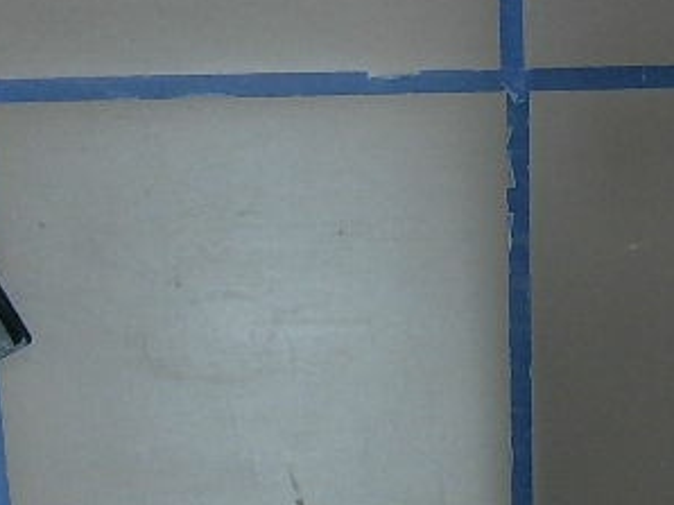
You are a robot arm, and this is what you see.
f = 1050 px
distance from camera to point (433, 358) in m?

~0.475 metres.

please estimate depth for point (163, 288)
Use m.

~0.484 metres.

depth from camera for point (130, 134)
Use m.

~0.472 metres.

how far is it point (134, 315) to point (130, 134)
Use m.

~0.081 metres.

